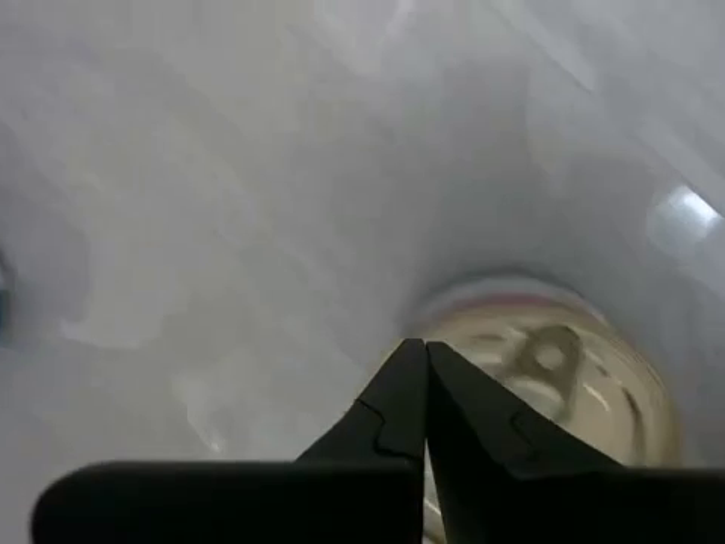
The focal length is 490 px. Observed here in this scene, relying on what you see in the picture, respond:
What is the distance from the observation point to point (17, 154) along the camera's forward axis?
18.9 cm

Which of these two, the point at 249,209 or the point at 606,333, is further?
the point at 249,209

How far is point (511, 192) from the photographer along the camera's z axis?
0.156 meters

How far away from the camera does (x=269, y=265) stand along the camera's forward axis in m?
0.182

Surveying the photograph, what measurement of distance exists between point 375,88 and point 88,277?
0.448 ft

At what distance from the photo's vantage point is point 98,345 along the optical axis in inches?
8.25

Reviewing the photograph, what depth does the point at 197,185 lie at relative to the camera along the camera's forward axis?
0.178 meters

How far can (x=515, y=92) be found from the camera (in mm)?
147

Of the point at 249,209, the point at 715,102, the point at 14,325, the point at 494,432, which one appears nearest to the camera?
the point at 494,432

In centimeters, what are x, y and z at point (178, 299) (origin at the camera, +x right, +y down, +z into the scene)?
(-7.2, 1.1, 19.4)

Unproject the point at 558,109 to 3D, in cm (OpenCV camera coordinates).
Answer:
(5.9, -4.9, 14.5)

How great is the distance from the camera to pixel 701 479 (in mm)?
34

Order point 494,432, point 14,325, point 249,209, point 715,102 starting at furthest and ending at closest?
point 14,325 → point 249,209 → point 715,102 → point 494,432

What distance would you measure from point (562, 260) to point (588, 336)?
0.092 feet

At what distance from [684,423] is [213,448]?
0.612ft

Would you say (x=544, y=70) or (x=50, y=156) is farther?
(x=50, y=156)

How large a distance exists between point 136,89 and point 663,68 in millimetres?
168

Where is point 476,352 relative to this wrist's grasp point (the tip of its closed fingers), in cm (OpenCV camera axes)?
(1.9, 0.5, 3.6)

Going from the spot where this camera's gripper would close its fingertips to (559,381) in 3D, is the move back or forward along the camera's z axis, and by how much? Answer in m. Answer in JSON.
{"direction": "forward", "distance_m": 0.035}

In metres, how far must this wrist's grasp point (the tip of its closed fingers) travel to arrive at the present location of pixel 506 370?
0.046

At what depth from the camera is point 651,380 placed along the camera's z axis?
149 millimetres

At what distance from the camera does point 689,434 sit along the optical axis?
0.168 metres

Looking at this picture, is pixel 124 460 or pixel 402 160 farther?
pixel 124 460

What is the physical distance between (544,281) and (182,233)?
13.2 cm

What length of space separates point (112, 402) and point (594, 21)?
23.3 cm

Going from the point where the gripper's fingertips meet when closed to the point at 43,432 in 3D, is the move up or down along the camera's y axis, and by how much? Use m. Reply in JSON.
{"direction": "down", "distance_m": 0.056}

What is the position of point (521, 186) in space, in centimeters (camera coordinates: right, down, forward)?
(5.1, -2.7, 15.5)
